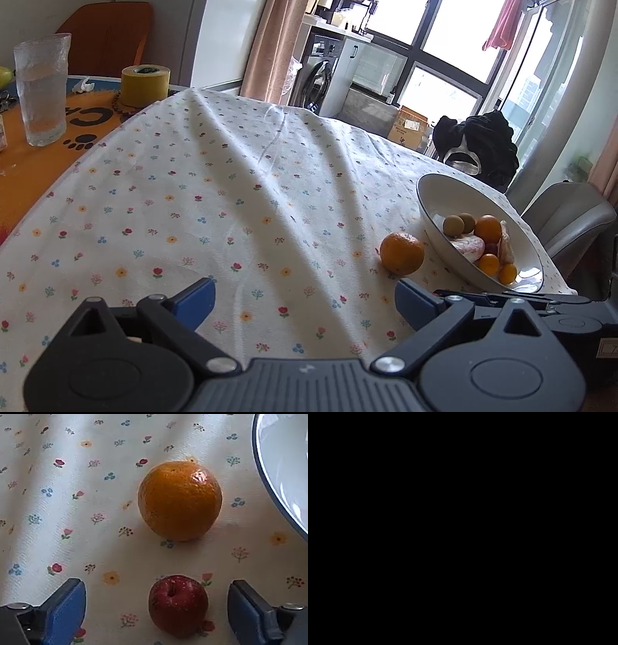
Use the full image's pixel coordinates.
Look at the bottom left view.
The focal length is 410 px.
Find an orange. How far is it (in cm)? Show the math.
Pixel: (179, 499)
Edge pixels: (147, 473), (212, 526)
Size in the image = sqrt((212 - 147)^2 + (526 - 473)^2) = 84 px
True size ≈ 3.9 cm
Distance = focal length * true size / size in the image = 410 * 3.9 / 84 = 19.0 cm
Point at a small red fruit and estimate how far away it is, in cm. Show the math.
Pixel: (178, 606)
Edge pixels: (148, 599), (206, 613)
Size in the image = sqrt((206 - 148)^2 + (613 - 599)^2) = 60 px
True size ≈ 2.3 cm
Distance = focal length * true size / size in the image = 410 * 2.3 / 60 = 15.7 cm
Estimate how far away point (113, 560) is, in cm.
19.7
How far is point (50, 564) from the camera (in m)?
0.20
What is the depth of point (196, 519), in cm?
18.2
